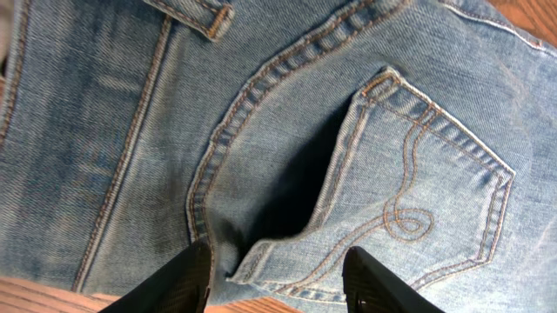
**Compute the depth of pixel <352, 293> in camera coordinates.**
Close to 3.3 in.

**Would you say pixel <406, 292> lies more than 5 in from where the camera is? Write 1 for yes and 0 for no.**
0

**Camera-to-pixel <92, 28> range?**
3.4 in.

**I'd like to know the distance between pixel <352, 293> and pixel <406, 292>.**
Somewhere around 1.0 in.

